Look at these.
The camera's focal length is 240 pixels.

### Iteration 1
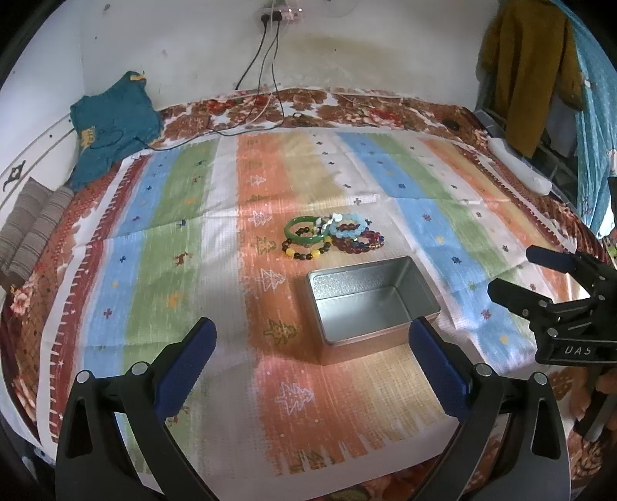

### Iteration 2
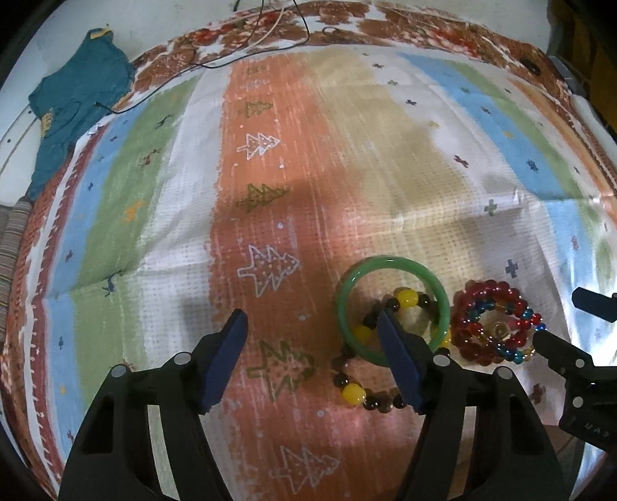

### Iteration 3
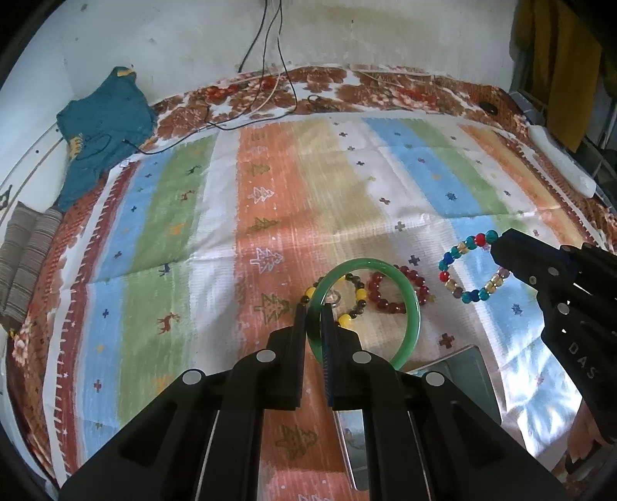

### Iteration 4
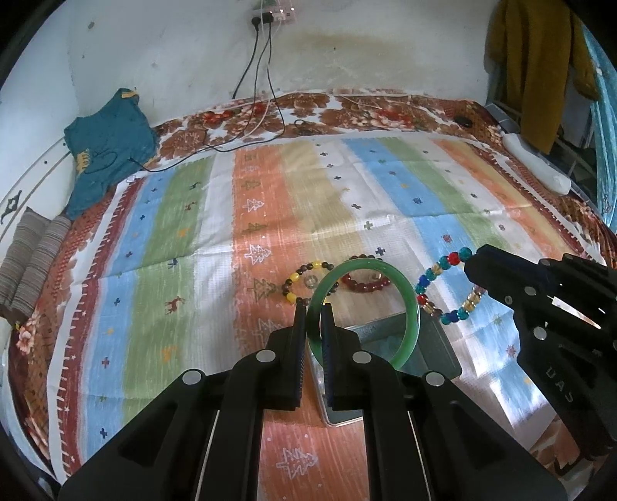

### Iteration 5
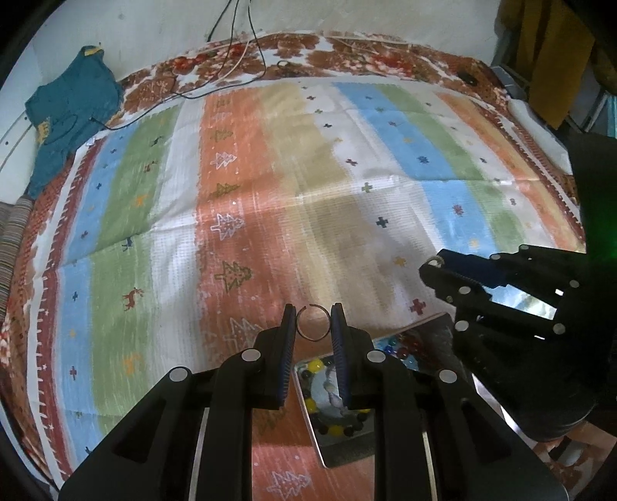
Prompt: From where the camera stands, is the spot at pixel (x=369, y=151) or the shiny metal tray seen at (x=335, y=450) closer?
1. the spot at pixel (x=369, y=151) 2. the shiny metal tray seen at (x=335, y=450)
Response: 2

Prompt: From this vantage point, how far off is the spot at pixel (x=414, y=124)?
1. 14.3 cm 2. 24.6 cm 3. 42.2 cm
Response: 3

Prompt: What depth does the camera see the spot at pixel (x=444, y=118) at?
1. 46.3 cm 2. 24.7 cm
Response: 1

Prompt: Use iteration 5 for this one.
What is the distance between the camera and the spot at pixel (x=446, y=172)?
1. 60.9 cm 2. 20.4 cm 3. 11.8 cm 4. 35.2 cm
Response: 4

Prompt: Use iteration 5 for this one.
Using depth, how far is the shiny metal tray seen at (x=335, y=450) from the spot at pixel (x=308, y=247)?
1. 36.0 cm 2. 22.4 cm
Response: 2

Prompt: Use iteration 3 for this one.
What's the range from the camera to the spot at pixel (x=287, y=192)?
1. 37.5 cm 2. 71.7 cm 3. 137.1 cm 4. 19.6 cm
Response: 1

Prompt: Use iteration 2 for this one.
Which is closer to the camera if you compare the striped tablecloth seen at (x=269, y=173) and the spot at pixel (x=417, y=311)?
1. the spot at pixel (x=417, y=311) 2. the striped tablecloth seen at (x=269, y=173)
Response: 1

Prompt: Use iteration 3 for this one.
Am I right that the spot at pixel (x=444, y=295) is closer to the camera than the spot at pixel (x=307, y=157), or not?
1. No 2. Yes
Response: 2

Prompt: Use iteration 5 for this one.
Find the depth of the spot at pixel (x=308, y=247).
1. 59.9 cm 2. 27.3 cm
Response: 2

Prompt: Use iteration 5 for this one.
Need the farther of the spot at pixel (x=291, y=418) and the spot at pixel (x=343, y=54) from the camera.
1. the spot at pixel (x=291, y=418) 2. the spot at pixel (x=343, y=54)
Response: 2

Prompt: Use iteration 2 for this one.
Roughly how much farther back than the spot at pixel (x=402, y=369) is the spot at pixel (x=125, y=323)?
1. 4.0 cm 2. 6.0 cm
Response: 2

